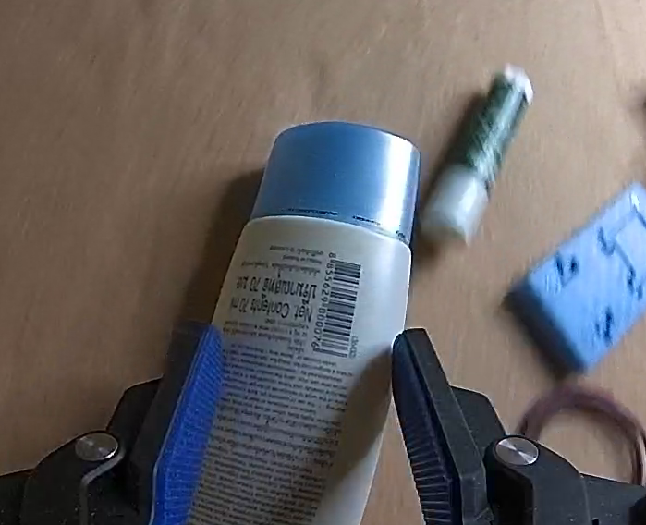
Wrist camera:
Q1. Given 300 millimeters, is the point at (495,345) nearer the camera than that?
A1. yes

Q2. From this vantage point, how far off is the point at (260,152)?
A2. Depth: 175 millimeters.

Q3. The point at (222,391) — depth?
A3. Roughly 126 millimeters.

Q4. Order the point at (437,504) and the point at (572,77) by distance to the camera: which is closest?
A4. Going with the point at (437,504).

Q5. Estimate how far from the lens the point at (202,352) is.
A5. Estimated at 111 millimeters.

Q6. How much distance separates the camera from the point at (28,105)?
A6. Roughly 163 millimeters.

Q7. Estimate the real-world distance between the point at (260,152) and the point at (572,77).
A7. 138 millimeters

